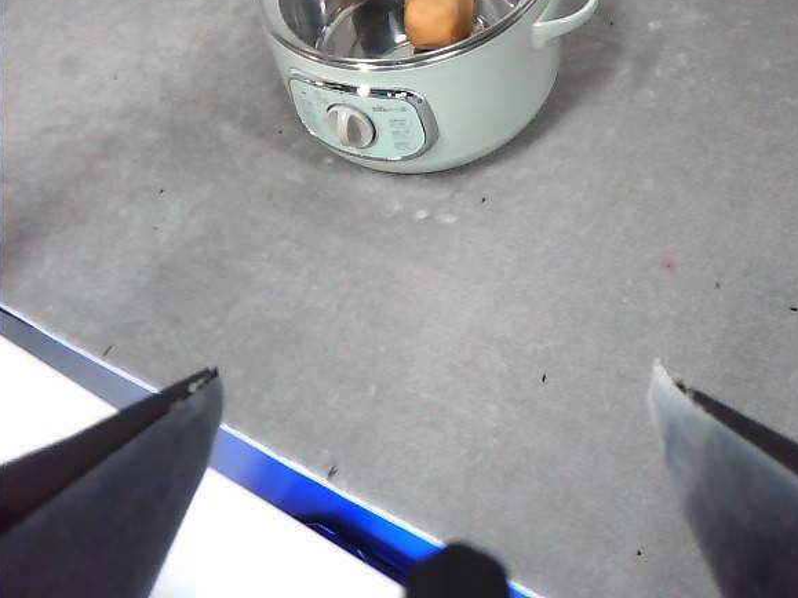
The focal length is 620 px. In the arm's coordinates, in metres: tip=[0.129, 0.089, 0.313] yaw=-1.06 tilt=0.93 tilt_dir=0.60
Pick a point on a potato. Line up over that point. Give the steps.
Potato: at (438, 3)
Where the gripper would land: (496, 561)
Gap right in the picture ≈ -0.031 m
Gap up in the picture ≈ 0.401 m
Picture right, in the arm's axes = (cos(yaw), sin(yaw)) = (cos(-1.06), sin(-1.06)) = (0.489, -0.872)
Picture up, in the arm's axes = (-sin(yaw), cos(yaw)) = (0.872, 0.489)
Move = gap right × picture right + gap up × picture up = -0.031 × (0.489, -0.872) + 0.401 × (0.872, 0.489) = (0.335, 0.223) m
New position = tip + move = (0.129, 0.089) + (0.335, 0.223) = (0.464, 0.312) m
Distance to move = √(0.335² + 0.223²) = 0.402 m
Lined up before moving (within 0.02 m)? 0.402 ≥ 0.02, so no
